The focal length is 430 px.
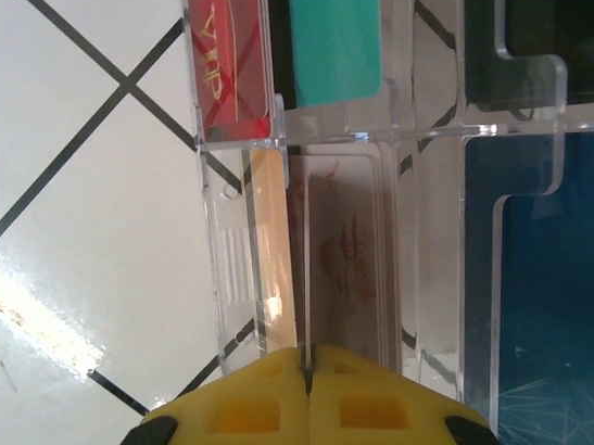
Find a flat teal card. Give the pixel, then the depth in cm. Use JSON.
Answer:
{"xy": [332, 26], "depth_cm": 10.3}

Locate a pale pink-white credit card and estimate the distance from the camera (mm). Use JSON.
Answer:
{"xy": [349, 254], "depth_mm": 111}

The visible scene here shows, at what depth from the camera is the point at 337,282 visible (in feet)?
0.379

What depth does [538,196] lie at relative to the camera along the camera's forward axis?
93mm

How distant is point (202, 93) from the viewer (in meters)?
0.151

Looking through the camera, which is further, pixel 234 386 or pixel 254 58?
pixel 254 58

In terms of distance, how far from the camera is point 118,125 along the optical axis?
162 millimetres

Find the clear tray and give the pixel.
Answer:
[517, 113]

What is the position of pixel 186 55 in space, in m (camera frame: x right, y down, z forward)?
(-0.042, -0.063, 0.160)

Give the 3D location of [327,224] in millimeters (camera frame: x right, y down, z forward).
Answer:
(8, 0, 114)

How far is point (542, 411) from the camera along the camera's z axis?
3.99 inches

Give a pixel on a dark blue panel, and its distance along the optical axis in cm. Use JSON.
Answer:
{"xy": [571, 308], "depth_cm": 9.3}

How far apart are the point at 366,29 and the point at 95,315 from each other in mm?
150

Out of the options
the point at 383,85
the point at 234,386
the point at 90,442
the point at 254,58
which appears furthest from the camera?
the point at 90,442

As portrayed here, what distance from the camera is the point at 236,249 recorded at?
6.67 inches

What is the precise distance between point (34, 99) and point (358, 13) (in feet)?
0.417

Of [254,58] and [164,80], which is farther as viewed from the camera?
[164,80]

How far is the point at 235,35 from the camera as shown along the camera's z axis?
0.125 metres

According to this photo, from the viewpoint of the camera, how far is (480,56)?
9.5 cm

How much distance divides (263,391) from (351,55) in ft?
0.250

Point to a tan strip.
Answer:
(273, 243)
